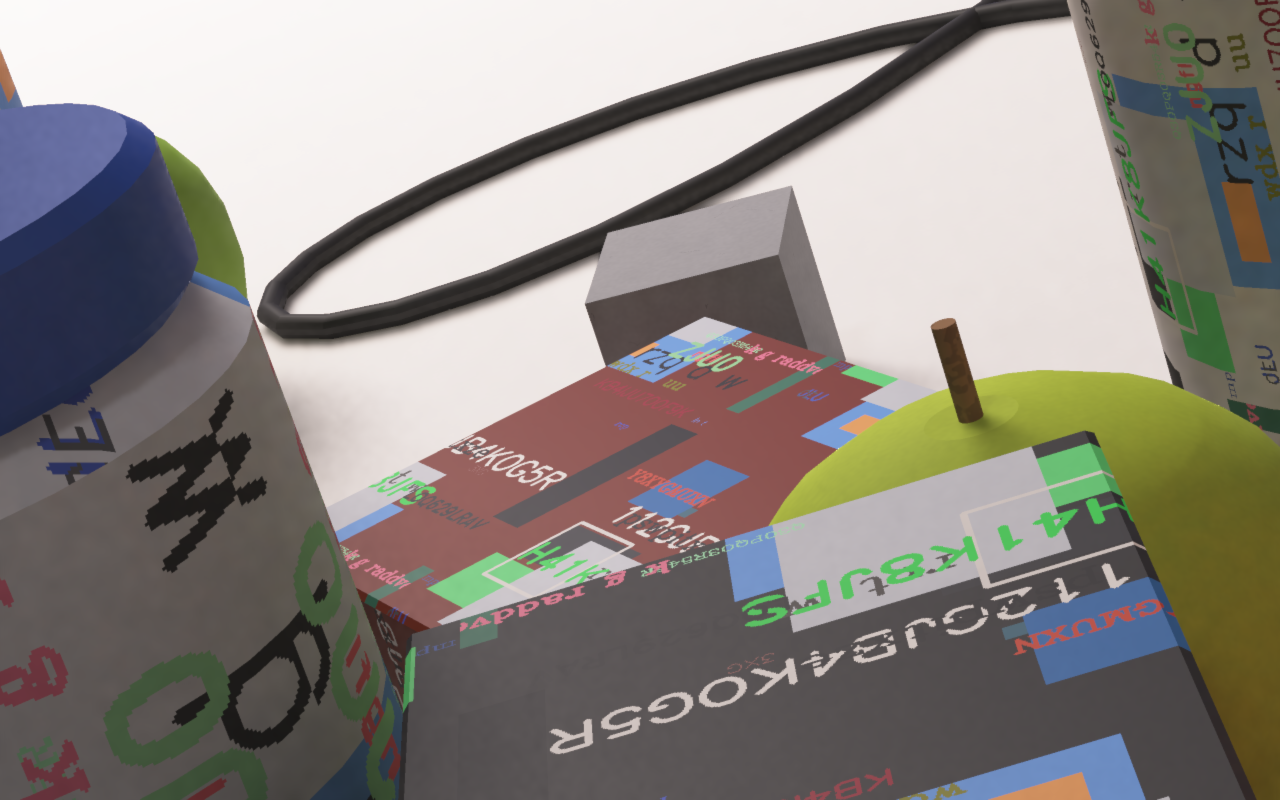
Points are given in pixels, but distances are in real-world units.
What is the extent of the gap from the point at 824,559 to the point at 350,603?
0.174 ft

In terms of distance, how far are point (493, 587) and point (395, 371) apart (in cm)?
17.5

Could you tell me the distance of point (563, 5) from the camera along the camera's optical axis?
2.589 ft

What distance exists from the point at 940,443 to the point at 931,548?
5.0 centimetres

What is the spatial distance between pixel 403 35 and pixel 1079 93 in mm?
231

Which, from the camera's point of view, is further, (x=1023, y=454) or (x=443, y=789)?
(x=1023, y=454)

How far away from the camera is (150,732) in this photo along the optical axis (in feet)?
0.99

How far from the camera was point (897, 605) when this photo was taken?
0.927 ft

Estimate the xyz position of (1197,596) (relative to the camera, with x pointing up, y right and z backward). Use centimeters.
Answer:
(-1.8, 5.1, -32.4)

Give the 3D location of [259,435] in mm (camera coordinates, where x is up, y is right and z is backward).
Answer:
(-3, -34, -313)

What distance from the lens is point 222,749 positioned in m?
0.31

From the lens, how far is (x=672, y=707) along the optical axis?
0.912 feet

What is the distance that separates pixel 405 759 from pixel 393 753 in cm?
4.4

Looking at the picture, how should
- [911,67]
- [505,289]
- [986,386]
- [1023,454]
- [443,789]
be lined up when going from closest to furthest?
[443,789] < [1023,454] < [986,386] < [505,289] < [911,67]

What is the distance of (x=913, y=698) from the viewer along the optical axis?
0.27m

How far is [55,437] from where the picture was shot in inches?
11.67

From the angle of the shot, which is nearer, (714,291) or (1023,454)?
(1023,454)

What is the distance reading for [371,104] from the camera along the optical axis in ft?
2.50

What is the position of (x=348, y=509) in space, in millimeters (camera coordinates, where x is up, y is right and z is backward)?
(-14, -38, -465)

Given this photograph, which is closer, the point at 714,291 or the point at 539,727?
the point at 539,727

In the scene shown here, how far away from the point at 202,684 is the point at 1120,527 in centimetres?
8.0

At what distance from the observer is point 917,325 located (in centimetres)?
54.3

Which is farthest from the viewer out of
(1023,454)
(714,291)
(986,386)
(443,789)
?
(714,291)
